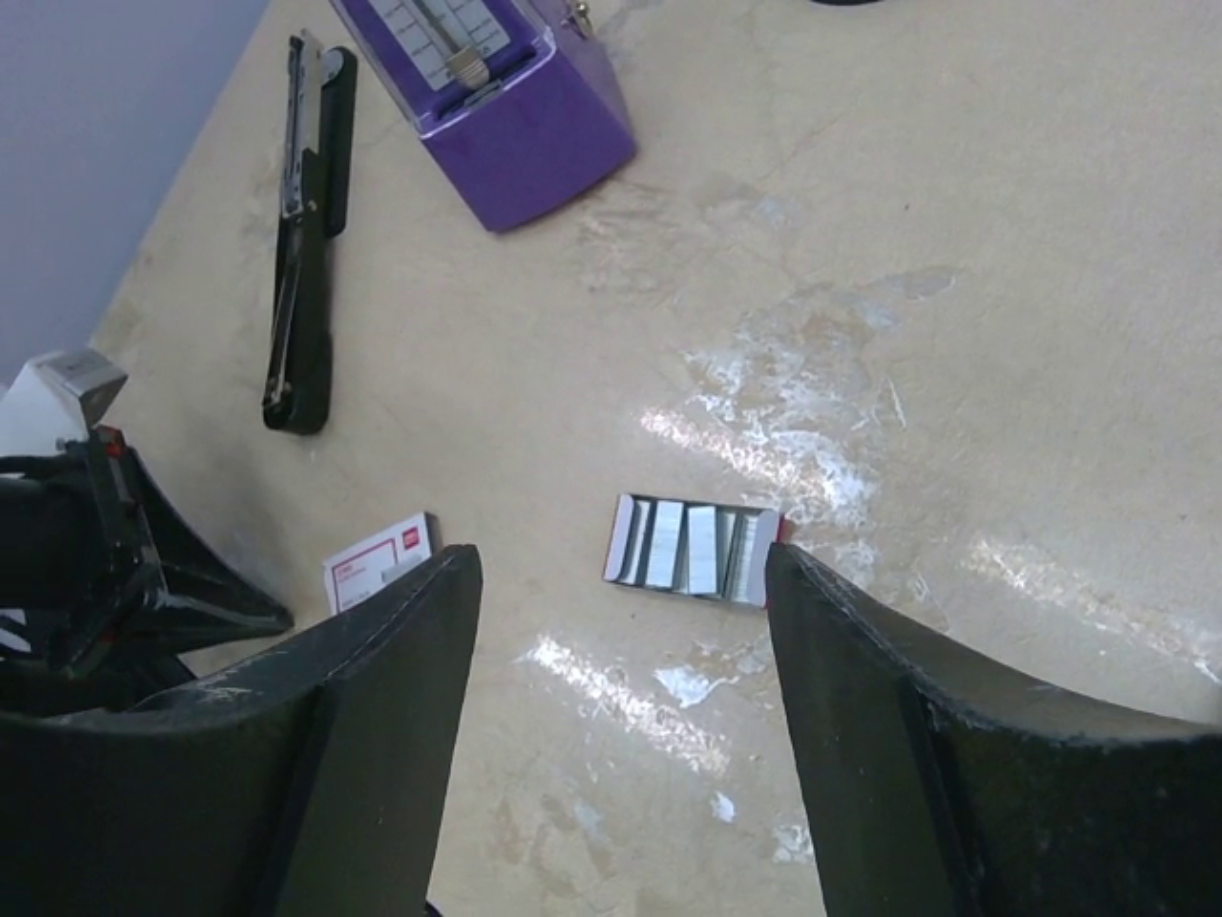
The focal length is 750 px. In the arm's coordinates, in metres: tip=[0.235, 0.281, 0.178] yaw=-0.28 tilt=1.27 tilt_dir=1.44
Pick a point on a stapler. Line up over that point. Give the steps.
Stapler: at (312, 190)
Going straight down, the gripper lands at: (812, 648)
Error right in the picture ~ -0.273 m
Error up in the picture ~ 0.287 m
Picture right, in the arm's axes = (cos(yaw), sin(yaw)) = (cos(-0.28), sin(-0.28)) = (0.961, -0.276)
Picture up, in the arm's axes = (-sin(yaw), cos(yaw)) = (0.276, 0.961)
Move = error right * picture right + error up * picture up = -0.273 * (0.961, -0.276) + 0.287 * (0.276, 0.961) = (-0.183, 0.351) m
Target = tip + move = (0.235, 0.281) + (-0.183, 0.351) = (0.052, 0.632) m
Length of the move = sqrt((-0.183)**2 + 0.351**2) = 0.396 m
Already lined up (within 0.02 m)? 0.396 >= 0.02, so no
